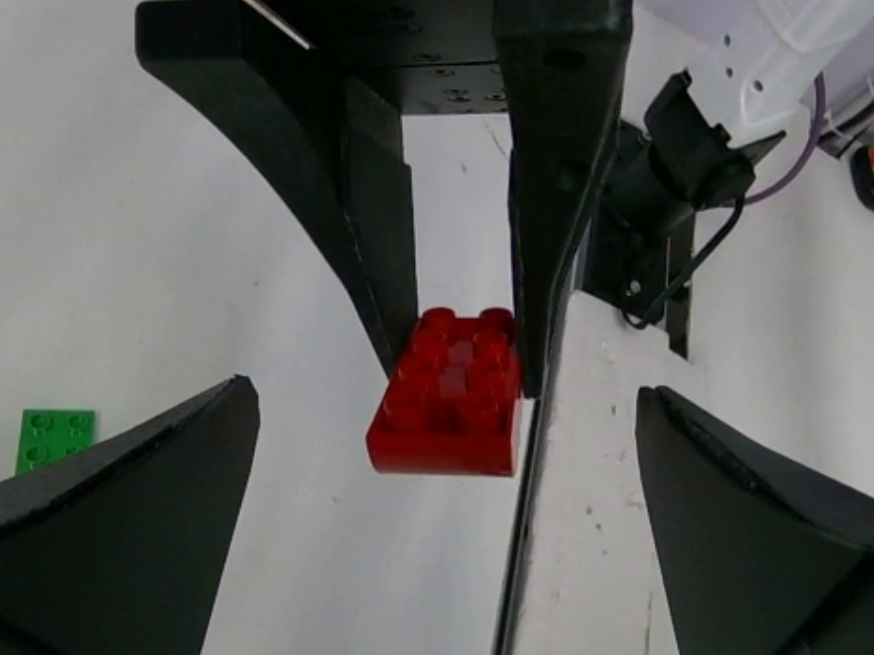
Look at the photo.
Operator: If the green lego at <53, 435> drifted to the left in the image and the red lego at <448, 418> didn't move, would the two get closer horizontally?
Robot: no
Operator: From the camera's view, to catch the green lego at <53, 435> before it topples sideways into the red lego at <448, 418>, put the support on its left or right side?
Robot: right
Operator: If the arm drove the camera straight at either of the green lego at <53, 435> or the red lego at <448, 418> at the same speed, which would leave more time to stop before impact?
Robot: the green lego
